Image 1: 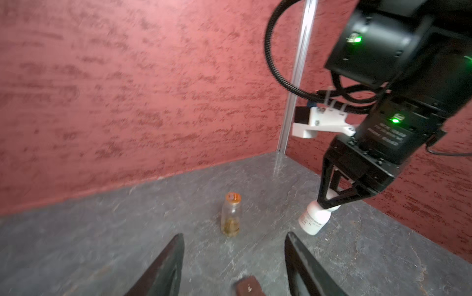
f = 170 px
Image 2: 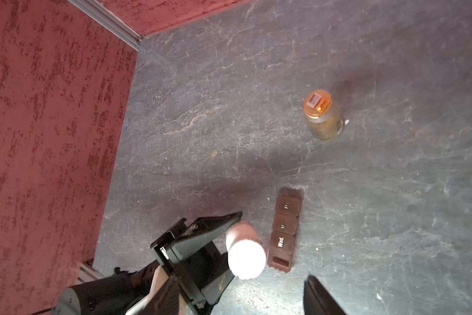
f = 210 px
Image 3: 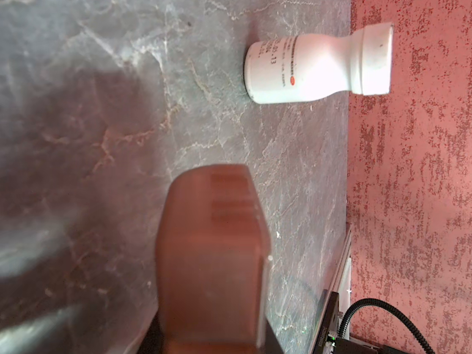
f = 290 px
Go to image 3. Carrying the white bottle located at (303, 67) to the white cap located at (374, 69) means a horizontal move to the right in the frame.
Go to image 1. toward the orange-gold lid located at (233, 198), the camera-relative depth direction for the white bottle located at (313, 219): farther
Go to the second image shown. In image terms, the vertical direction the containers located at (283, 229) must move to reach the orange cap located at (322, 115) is up.
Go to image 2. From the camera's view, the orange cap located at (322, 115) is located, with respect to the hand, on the right.
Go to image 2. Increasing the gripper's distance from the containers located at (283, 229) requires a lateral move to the left.
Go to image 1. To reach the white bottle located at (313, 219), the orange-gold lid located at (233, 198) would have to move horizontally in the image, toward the right.
